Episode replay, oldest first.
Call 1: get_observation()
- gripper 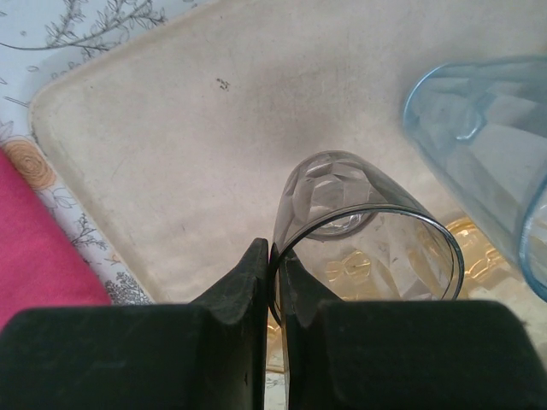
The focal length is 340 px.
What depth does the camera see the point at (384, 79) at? 0.208 m
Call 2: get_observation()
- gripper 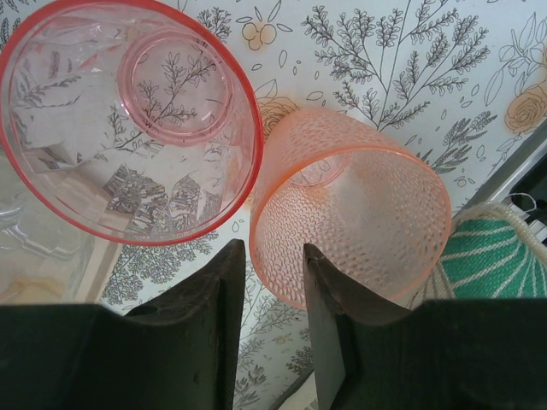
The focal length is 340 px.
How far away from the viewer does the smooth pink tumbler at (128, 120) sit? 0.192 m
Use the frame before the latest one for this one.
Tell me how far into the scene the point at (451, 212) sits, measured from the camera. 0.251 m
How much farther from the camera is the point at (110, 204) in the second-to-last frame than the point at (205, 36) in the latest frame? 0.153 m
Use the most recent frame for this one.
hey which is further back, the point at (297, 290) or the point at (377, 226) The point at (377, 226)
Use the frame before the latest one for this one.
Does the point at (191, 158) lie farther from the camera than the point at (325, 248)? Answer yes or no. Yes
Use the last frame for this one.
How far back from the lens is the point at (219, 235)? 0.237 m
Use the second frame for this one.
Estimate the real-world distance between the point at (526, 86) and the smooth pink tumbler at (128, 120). 0.237 m
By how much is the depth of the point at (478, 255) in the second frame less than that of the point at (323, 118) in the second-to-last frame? 0.072 m
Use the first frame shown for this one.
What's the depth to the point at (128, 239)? 0.262 m
